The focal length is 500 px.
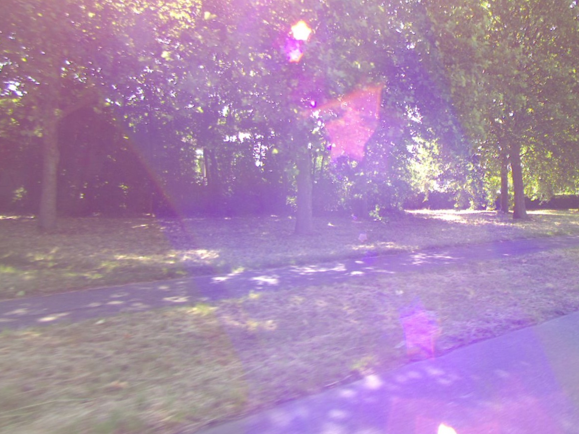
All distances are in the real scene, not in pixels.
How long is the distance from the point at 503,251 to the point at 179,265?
323 inches

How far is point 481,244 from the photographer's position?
14608 millimetres

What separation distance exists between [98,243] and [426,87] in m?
10.4

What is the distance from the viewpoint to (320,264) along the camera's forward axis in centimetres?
1086

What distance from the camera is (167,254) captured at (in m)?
13.1

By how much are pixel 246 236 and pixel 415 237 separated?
19.1 feet

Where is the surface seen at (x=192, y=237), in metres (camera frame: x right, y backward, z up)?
(-3.22, -17.34, -0.63)

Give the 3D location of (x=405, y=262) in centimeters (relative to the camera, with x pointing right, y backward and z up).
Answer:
(260, -1092, -98)

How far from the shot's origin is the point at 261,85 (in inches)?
518

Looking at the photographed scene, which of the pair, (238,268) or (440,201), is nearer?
(238,268)

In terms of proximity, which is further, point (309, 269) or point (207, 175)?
point (207, 175)

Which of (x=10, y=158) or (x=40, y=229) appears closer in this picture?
(x=40, y=229)

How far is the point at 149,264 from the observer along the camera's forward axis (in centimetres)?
1098

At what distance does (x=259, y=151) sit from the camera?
28736 millimetres

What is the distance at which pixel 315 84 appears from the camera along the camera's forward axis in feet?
36.7

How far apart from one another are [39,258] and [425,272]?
9.28 m

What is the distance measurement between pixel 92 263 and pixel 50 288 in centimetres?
288

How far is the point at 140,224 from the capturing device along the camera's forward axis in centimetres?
2123

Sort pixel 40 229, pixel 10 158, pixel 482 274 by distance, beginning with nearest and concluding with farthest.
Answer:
pixel 482 274 → pixel 40 229 → pixel 10 158

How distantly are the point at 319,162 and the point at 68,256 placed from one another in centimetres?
2459

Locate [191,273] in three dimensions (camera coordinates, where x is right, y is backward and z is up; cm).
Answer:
(-184, -977, -101)

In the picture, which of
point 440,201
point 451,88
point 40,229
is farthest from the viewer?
point 440,201

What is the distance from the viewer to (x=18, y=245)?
1473 cm
